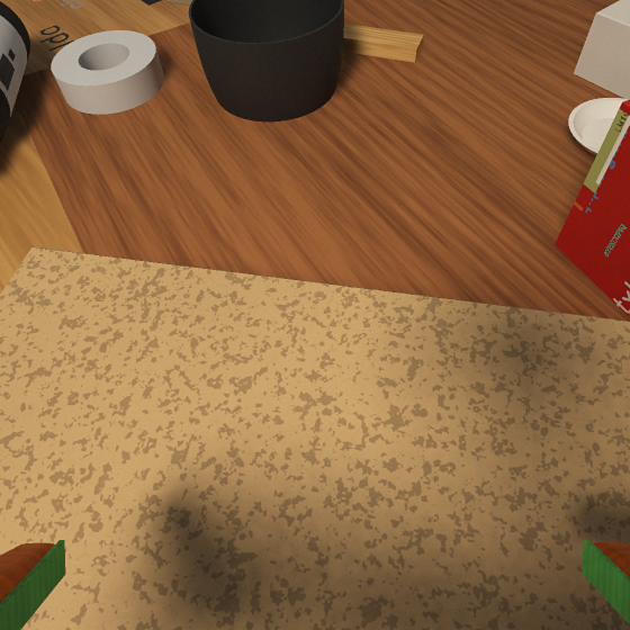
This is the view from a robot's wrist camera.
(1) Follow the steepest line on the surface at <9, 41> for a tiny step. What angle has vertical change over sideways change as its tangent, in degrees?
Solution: 72 degrees
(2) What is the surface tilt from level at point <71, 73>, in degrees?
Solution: 0 degrees
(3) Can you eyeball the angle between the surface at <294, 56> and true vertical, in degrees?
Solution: 1 degree
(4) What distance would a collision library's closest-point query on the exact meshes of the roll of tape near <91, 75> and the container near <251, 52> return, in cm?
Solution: 3.1 cm
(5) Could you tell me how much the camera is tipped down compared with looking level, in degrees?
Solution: 55 degrees
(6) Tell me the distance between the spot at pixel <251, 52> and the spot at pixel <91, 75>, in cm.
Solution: 11.0 cm
